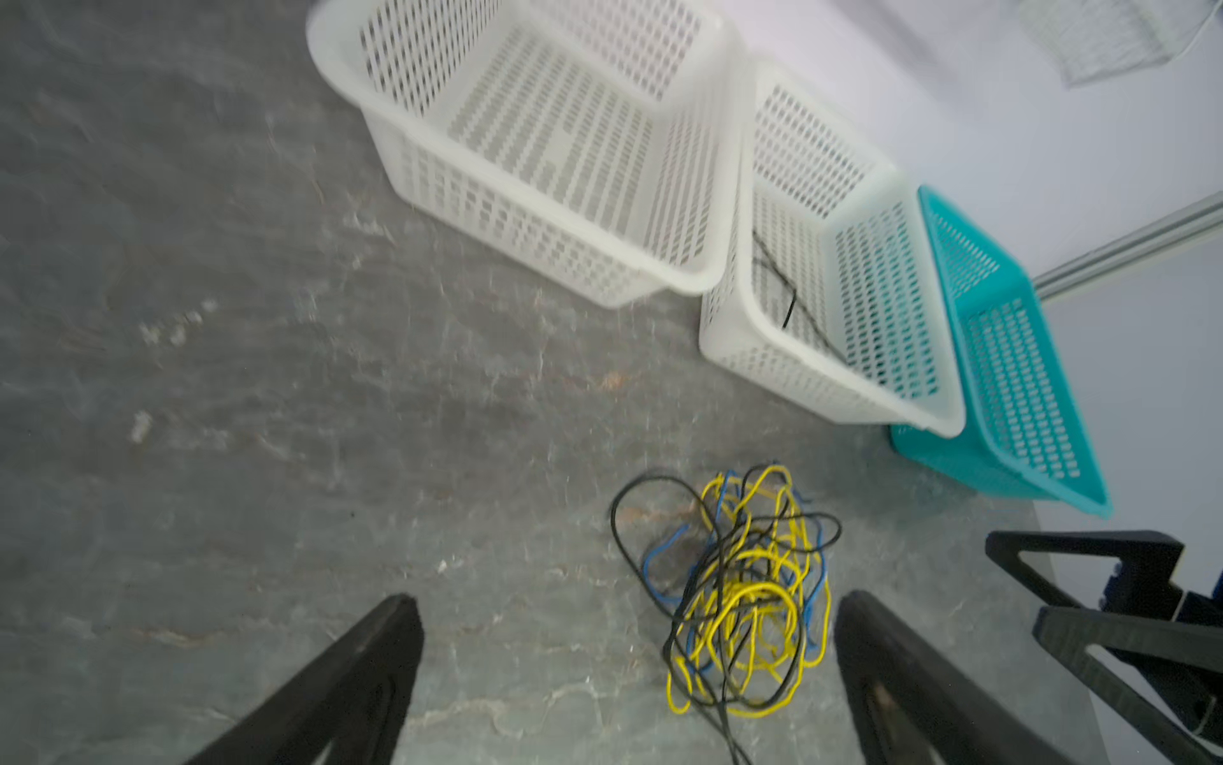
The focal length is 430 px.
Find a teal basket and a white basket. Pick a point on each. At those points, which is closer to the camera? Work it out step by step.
Teal basket: at (1016, 384), depth ≈ 59.2 cm
White basket: at (558, 118), depth ≈ 42.2 cm
Comparison: 42.2 < 59.2
Closer to the camera: white basket
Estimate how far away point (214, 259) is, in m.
0.252
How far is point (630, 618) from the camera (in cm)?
29.4
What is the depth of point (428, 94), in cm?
33.4
